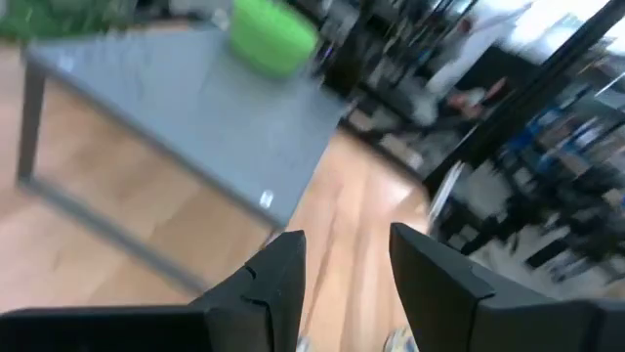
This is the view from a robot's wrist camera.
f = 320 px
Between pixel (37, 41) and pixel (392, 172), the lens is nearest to pixel (37, 41).
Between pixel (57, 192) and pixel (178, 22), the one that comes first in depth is pixel (57, 192).
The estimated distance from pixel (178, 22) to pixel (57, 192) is 521 mm.
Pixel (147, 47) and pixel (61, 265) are 204 mm apart.
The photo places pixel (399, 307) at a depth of 457 mm.
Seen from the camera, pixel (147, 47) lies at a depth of 295 mm.
